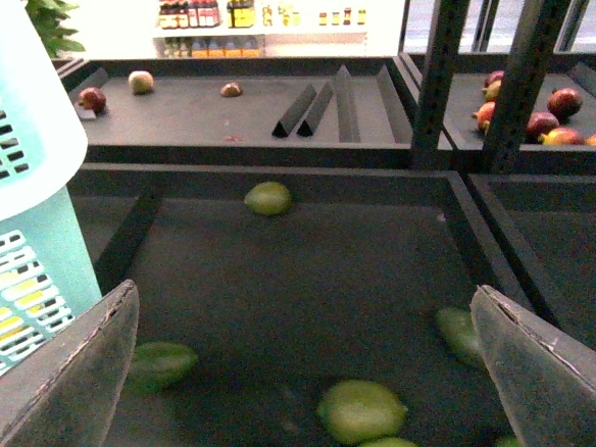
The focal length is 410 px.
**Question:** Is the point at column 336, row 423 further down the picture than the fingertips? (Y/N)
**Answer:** Y

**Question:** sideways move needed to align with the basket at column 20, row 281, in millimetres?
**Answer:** 159 millimetres to the left

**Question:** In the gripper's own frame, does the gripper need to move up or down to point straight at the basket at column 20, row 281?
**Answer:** down

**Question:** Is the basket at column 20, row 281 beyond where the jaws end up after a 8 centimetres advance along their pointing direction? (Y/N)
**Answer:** Y

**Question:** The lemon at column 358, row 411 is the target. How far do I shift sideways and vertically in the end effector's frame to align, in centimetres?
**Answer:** 8.4 centimetres to the right, 33.4 centimetres down

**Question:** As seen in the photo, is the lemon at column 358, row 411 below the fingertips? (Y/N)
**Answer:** Y

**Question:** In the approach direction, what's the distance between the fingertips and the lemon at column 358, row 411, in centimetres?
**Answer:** 18.7 centimetres

